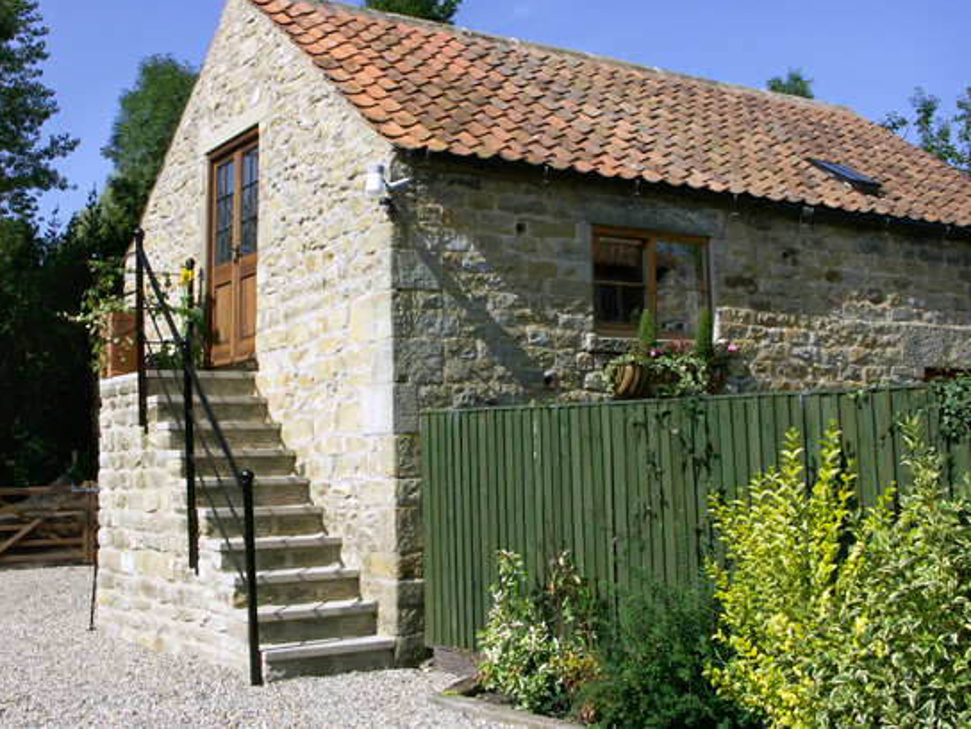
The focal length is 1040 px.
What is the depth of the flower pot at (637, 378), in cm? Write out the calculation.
Edges: (612, 381), (656, 381)
Physical size ≈ 34.9 cm
Size in the image = 656 - 612 = 44 px
Distance = focal length * physical size / size in the image = 1040 * 34.9 / 44 = 824.9 cm
